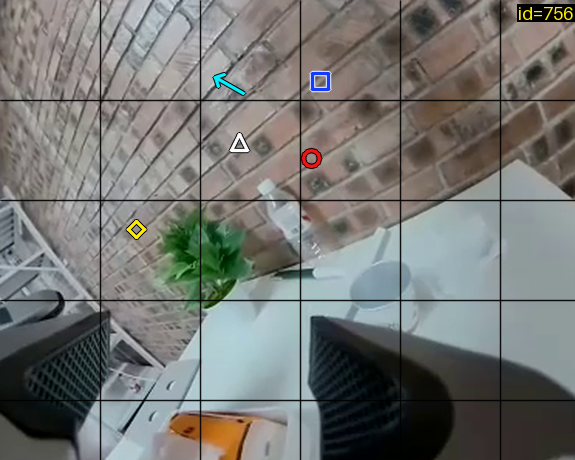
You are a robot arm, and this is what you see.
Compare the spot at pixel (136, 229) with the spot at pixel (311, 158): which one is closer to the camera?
The spot at pixel (311, 158).
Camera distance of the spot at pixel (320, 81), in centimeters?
37.3 centimetres.
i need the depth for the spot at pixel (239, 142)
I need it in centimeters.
46.3 centimetres.
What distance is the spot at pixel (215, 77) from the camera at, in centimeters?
39.0 centimetres.
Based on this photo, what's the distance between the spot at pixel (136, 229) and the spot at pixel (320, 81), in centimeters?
70.3 centimetres.
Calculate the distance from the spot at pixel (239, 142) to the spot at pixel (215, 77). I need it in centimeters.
14.2 centimetres.
